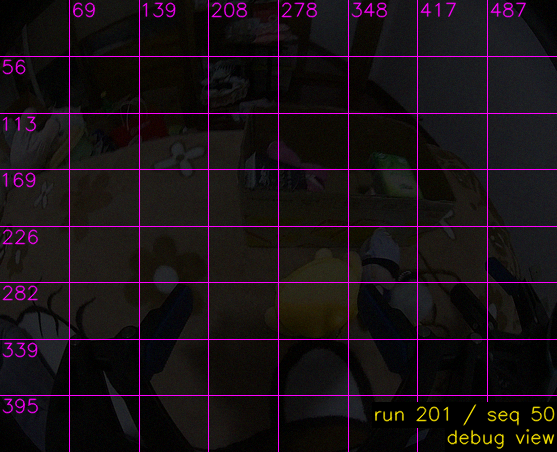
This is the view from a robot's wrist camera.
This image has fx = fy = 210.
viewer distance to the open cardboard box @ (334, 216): 0.20 metres
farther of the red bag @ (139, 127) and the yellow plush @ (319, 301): The red bag
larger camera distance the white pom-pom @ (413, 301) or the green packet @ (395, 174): The green packet
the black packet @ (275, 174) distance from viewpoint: 0.20 metres
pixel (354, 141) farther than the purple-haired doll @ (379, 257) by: 0.08 metres
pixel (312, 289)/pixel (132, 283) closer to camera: Pixel (312, 289)
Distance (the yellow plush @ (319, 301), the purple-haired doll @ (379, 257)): 0.08 metres
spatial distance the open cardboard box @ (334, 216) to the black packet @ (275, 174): 0.07 metres
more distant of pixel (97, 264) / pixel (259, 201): Pixel (97, 264)
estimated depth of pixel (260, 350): 0.20 metres
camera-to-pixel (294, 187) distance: 0.20 metres
